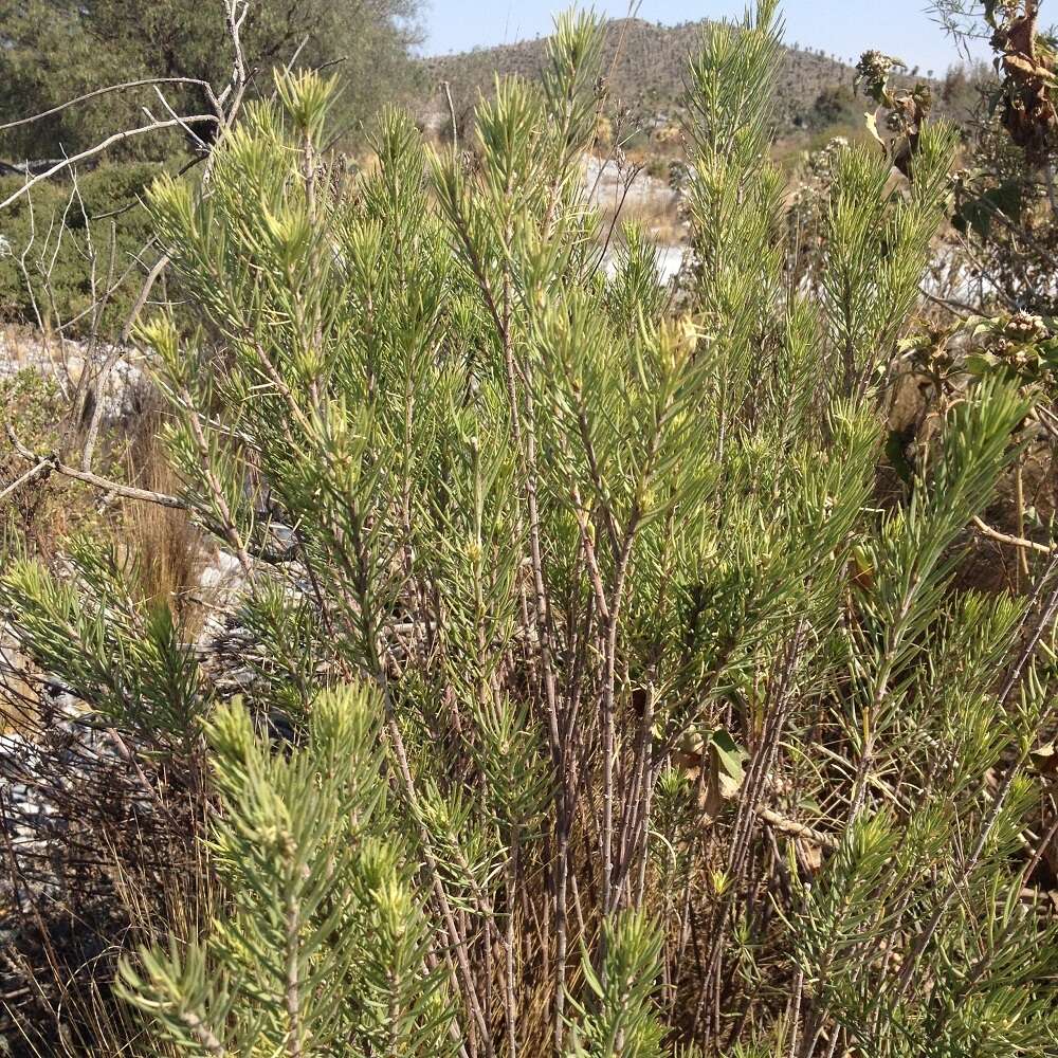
Distance of the dry grass clump at [159, 526] from the lens? 290 cm.
If you measured the dry grass clump at [159, 526] with a tape, what would you get along its longest side? 45 cm.
